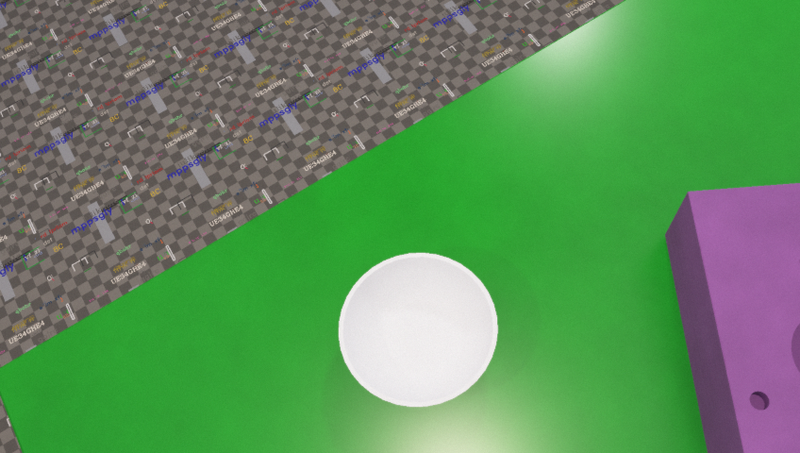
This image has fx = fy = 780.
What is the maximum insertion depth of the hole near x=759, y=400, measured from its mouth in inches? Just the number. 0.3
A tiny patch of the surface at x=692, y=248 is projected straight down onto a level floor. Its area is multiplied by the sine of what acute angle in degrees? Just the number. 0
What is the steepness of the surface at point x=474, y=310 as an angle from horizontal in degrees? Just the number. 47
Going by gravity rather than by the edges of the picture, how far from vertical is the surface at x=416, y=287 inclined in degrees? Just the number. 54
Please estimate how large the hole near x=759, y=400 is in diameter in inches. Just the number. 0.4
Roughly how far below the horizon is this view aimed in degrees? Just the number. 65
